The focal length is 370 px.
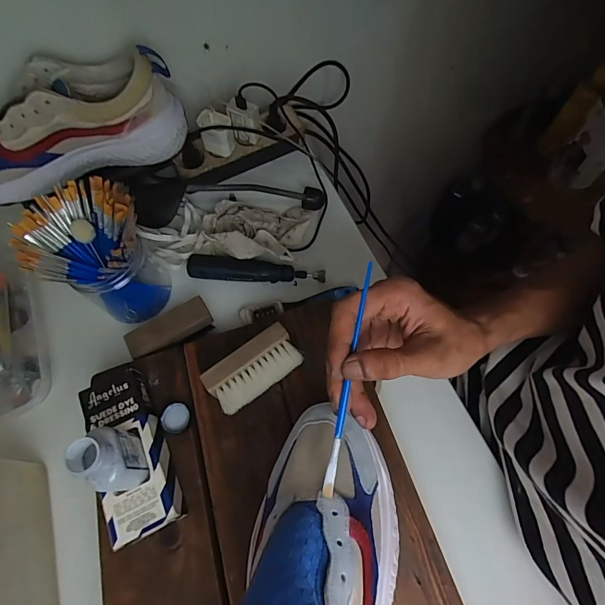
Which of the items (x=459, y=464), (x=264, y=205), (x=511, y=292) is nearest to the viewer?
(x=459, y=464)

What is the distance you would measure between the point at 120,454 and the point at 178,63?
53.8cm

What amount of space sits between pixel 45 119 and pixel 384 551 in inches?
20.32

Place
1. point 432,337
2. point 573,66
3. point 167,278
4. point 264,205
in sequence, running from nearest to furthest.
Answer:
point 432,337
point 167,278
point 264,205
point 573,66

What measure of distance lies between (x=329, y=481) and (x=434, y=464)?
20.2 centimetres

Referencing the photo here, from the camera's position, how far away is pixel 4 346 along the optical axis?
42.7cm

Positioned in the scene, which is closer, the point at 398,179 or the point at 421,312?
the point at 421,312

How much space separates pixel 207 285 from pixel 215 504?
254 millimetres

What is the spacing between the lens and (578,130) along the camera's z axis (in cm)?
68.3

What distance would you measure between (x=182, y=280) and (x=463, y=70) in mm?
705

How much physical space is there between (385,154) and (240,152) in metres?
0.50

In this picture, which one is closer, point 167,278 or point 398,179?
point 167,278

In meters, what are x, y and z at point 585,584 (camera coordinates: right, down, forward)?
(0.216, 0.215, 0.283)

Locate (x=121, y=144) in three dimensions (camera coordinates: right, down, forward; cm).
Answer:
(-21.9, -19.0, 44.8)

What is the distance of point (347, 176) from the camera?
670 millimetres

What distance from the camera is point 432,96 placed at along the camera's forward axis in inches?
31.48

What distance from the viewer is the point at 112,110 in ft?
1.35

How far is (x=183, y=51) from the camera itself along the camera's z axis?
1.707ft

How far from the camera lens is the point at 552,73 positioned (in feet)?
2.67

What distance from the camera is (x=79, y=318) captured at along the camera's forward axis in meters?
0.47

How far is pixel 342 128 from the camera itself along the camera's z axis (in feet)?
2.66

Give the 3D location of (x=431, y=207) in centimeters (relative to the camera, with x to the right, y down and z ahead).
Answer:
(36.1, -26.6, 103.6)

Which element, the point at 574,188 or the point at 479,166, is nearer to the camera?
the point at 574,188
